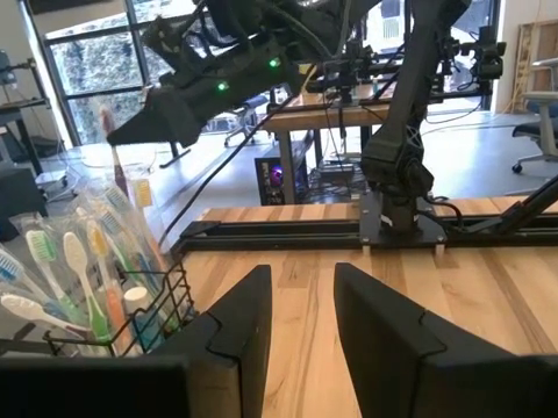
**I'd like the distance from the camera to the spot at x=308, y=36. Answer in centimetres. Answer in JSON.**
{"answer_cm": 39.2}

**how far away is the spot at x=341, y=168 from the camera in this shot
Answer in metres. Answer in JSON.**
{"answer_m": 3.085}

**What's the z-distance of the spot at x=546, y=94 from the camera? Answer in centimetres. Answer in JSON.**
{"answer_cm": 197.4}

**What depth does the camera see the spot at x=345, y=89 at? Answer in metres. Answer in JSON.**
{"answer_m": 1.920}

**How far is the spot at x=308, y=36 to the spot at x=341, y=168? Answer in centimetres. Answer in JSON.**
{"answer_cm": 273.8}

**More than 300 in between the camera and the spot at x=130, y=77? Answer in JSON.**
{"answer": false}

